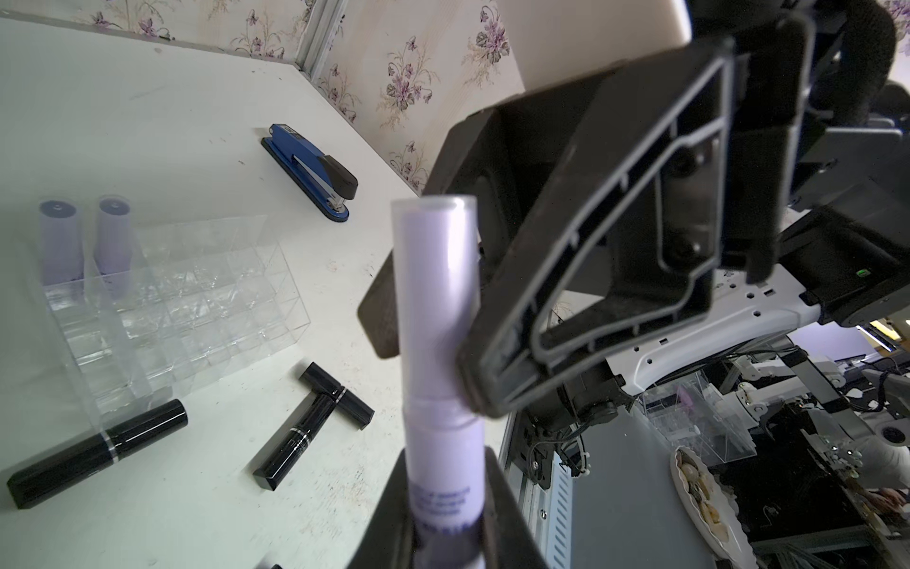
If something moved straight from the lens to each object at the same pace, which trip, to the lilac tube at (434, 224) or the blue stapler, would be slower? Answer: the blue stapler
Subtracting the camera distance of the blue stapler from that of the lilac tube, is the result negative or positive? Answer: negative
